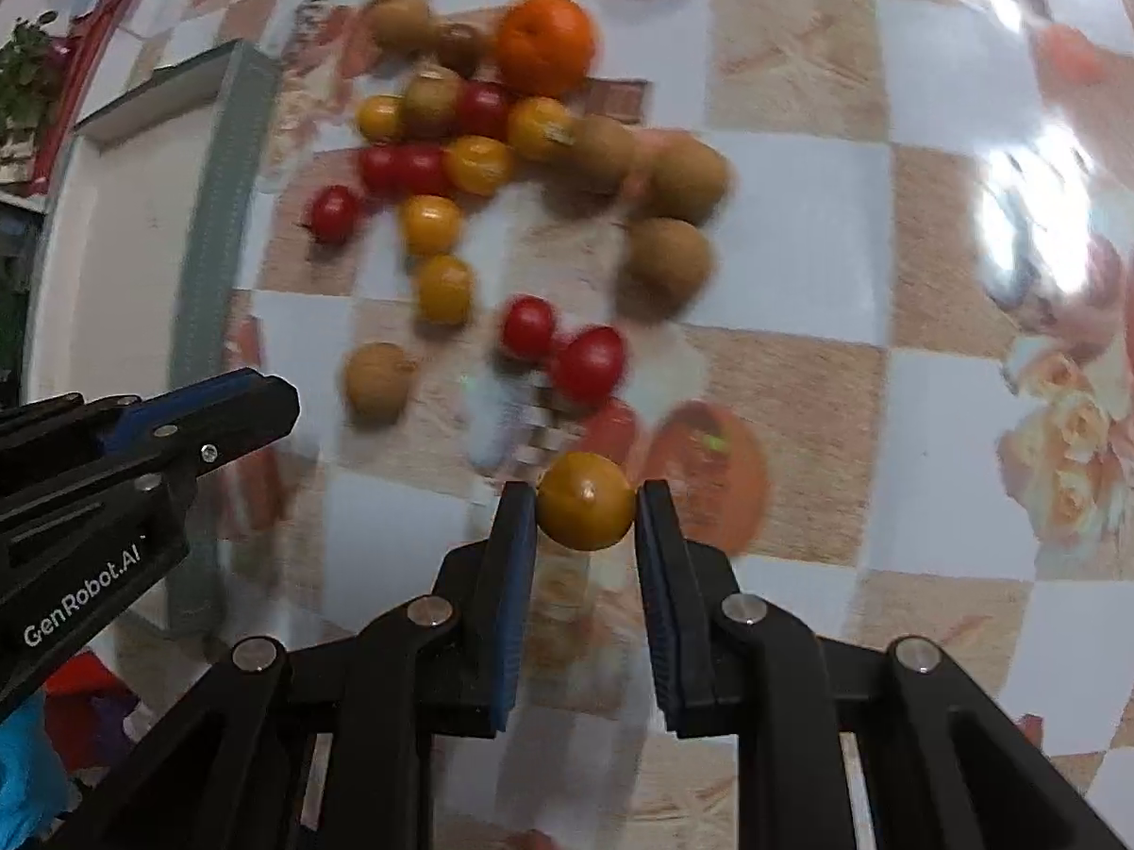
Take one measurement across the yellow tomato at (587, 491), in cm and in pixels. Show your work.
Physical span: about 2.1 cm
Endpoints: (576, 550), (595, 452)
Span in pixels = sqrt((595 - 576)^2 + (550 - 452)^2) = 100 px
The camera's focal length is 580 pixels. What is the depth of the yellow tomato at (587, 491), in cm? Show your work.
Depth = focal length * physical span / span in pixels = 580 * 2.1 / 100 = 12.2 cm
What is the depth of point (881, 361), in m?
0.155
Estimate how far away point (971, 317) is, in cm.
14.7
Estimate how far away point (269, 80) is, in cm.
23.5
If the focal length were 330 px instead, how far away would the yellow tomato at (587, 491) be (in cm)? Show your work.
Depth = focal length * physical span / span in pixels = 330 * 2.1 / 100 = 6.9 cm
